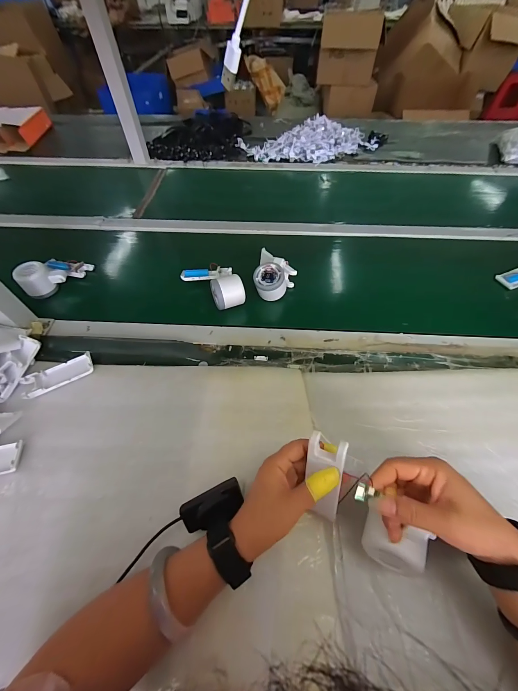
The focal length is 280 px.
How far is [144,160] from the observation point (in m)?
0.89

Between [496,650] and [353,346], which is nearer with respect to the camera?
[496,650]

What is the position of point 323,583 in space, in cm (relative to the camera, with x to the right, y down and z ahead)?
(7.1, 26.0, 30.2)

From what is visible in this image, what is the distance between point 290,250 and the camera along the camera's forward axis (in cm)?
82.2

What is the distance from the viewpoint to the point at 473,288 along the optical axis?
0.64 meters

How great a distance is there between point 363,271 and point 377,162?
0.42 meters

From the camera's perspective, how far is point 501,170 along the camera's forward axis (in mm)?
853

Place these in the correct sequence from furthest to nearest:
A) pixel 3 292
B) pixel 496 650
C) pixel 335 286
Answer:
pixel 335 286
pixel 3 292
pixel 496 650

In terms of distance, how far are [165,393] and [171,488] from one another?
0.13 metres

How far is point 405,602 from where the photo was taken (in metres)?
0.29

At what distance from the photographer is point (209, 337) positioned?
0.50m

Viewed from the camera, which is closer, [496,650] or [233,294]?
[496,650]

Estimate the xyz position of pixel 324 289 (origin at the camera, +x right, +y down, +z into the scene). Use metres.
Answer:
(0.194, -0.164, 0.814)

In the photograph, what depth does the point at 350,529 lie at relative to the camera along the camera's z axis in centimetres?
33.5

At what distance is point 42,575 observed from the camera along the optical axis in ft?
1.02

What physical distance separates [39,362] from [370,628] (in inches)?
22.93

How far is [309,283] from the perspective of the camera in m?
0.82

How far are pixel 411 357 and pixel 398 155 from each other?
831 mm

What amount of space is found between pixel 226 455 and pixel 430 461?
0.24 metres

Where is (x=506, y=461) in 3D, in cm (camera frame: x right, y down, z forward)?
(34.1, 16.0, 38.1)

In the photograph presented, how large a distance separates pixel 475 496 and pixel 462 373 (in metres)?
0.26

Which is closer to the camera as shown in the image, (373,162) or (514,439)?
(514,439)

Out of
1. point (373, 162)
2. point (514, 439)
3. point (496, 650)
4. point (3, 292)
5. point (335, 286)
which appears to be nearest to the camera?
point (496, 650)
